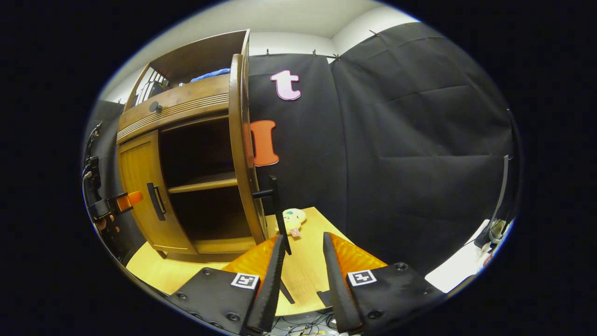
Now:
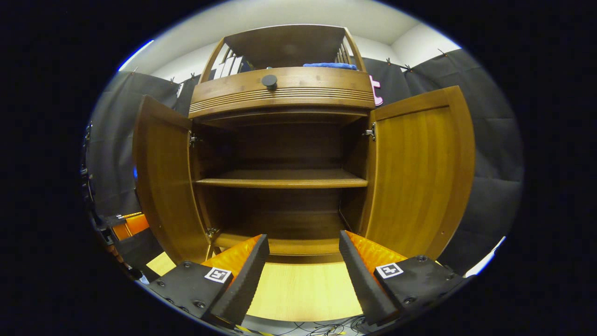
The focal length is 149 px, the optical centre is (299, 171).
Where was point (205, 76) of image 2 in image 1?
[128, 104]
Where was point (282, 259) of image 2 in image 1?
[208, 259]
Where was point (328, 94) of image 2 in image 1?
[197, 104]
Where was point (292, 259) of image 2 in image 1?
[216, 259]
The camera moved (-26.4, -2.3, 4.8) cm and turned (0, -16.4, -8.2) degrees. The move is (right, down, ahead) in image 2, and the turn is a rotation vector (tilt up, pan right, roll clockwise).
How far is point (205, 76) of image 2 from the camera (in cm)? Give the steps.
Same point in image 1: (128, 104)
Lens distortion: too large to triangulate
Estimated depth ≈ 38.5 cm
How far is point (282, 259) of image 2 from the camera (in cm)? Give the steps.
Same point in image 1: (208, 259)
Lens distortion: too large to triangulate
Estimated depth ≈ 55.1 cm
